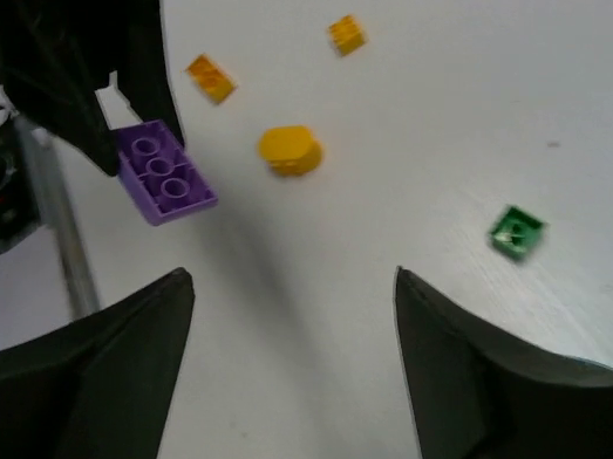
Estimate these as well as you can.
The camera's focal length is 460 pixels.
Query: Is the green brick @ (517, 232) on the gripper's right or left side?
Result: right
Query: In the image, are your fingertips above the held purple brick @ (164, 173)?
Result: no
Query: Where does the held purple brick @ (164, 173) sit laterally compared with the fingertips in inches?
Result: left by 2.9 in
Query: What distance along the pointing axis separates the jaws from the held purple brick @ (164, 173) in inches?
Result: 3.8 in
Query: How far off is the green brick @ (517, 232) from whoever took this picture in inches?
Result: 14.6 in
